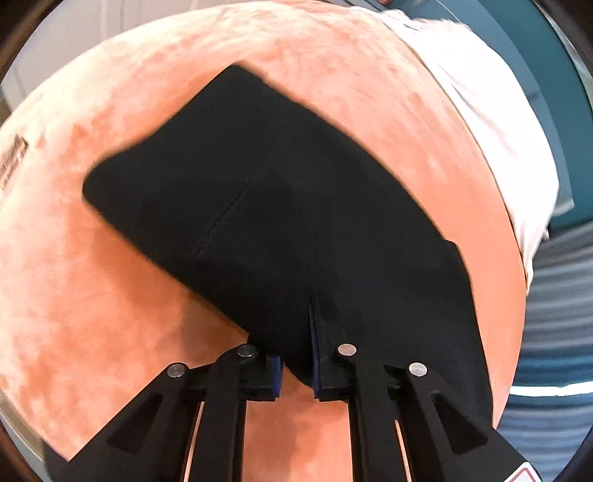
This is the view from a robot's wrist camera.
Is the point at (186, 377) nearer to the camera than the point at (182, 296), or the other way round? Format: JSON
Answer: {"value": "point at (186, 377)"}
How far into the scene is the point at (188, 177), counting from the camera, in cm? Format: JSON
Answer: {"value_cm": 10.6}
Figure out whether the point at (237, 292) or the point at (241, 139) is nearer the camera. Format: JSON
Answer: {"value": "point at (237, 292)"}
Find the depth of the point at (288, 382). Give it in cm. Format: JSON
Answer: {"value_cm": 12.6}
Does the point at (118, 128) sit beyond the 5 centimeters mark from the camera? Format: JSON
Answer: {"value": true}
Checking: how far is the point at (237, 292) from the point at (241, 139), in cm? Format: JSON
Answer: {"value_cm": 9.0}
